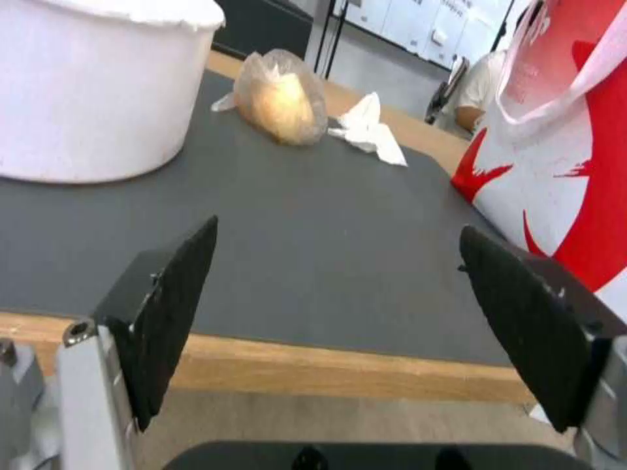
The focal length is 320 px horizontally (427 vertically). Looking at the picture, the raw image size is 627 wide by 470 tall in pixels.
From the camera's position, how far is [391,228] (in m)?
0.332

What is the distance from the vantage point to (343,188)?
354 millimetres

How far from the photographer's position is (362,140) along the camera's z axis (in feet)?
1.501

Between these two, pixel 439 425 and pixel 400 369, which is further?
pixel 439 425

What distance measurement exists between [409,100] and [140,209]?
12.480 ft

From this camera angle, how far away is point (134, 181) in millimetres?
227

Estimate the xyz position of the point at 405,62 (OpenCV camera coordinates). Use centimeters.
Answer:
(100.6, -140.7, 342.1)

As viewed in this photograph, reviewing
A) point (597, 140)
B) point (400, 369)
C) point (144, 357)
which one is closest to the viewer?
point (144, 357)

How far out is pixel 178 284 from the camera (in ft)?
0.311

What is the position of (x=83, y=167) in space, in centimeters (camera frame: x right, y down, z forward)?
(-14.1, -3.2, 19.3)

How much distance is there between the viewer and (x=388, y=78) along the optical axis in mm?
3454

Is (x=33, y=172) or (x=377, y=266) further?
(x=377, y=266)

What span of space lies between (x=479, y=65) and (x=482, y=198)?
207.3cm

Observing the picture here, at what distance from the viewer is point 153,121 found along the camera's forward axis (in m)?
0.212

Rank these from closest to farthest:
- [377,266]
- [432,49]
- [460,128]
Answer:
[377,266]
[460,128]
[432,49]

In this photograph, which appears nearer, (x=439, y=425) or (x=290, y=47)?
(x=290, y=47)

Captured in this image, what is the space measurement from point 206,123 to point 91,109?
166 mm

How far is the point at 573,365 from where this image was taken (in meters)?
0.076

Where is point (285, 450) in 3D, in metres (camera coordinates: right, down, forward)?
(-0.005, 0.027, 0.053)

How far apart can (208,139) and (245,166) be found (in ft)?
0.150

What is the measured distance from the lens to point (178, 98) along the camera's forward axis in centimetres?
22.6

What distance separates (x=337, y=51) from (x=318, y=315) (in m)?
3.279

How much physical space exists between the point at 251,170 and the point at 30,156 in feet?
0.536
